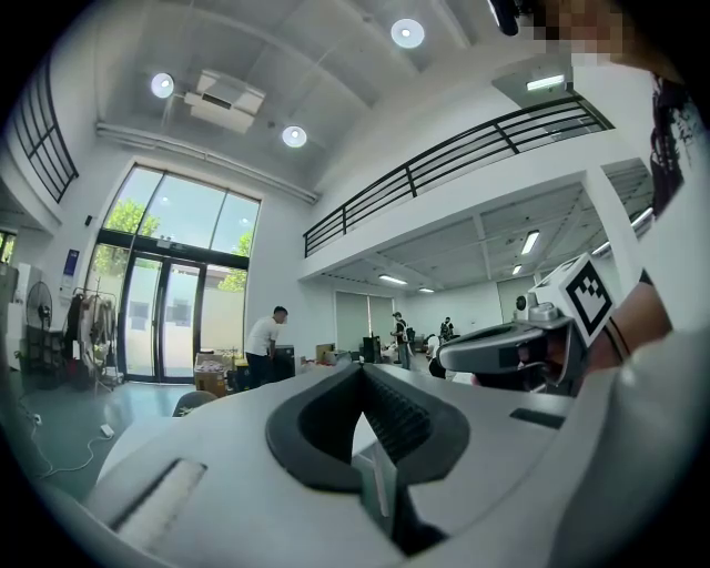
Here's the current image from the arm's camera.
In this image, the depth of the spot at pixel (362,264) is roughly 4.0 m.
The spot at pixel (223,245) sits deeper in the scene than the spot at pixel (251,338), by 0.7 m.
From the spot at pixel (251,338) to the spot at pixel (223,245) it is 2.4 m.
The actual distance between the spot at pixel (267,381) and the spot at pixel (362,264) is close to 3.2 m.
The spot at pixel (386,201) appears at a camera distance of 2.8 m.
